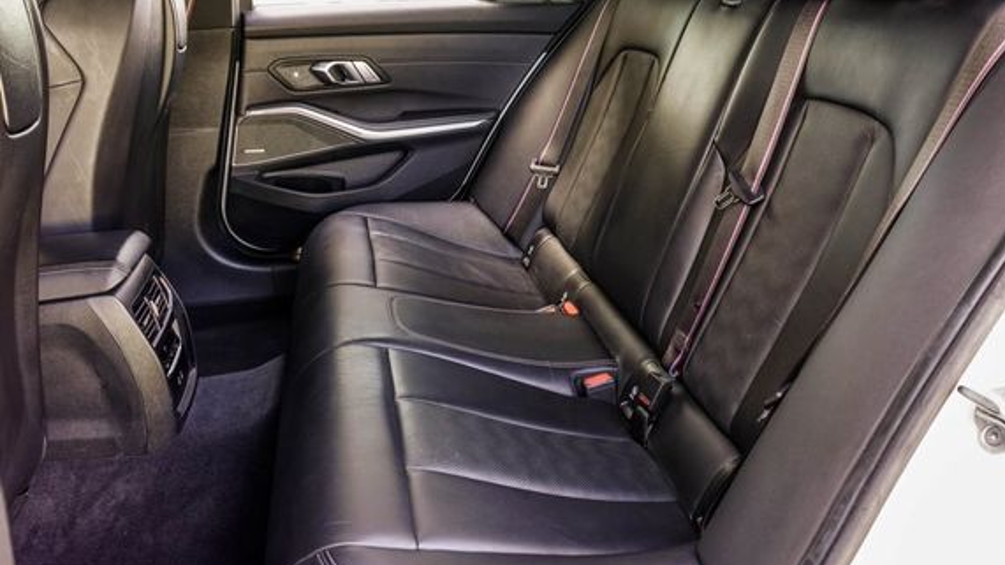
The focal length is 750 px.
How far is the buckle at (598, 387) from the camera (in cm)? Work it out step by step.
Edges: (575, 384), (616, 384)
Physical size ≈ 7.2 cm
Size in the image = 616 − 575 = 41 px
Depth = focal length × physical size ÷ size in the image = 750 × 7.2 ÷ 41 = 131.7 cm
